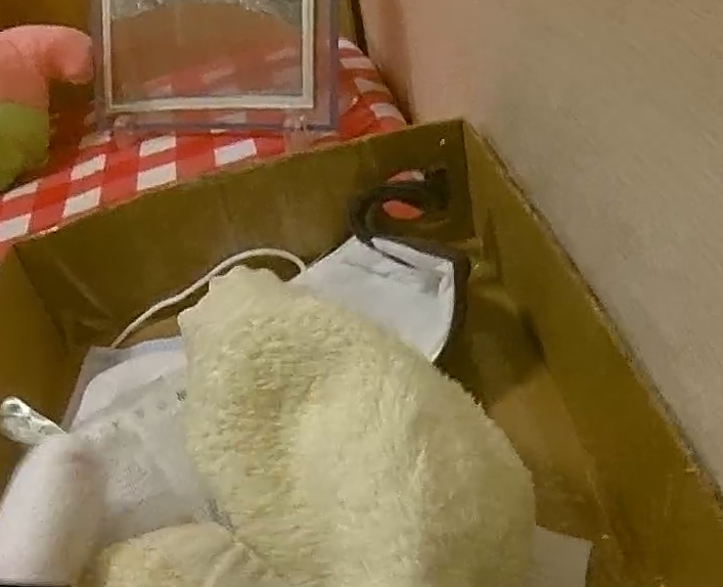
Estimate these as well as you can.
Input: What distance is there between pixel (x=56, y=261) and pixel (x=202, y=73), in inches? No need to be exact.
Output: approx. 9 inches
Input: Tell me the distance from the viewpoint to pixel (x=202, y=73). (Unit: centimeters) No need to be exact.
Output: approx. 53 centimeters
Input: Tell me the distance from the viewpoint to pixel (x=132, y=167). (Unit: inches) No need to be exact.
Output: approx. 21 inches
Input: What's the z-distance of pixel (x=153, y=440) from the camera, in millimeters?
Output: approx. 195 millimeters
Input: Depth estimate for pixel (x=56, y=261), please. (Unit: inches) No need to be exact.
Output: approx. 13 inches
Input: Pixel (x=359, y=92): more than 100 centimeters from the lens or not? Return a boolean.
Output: false
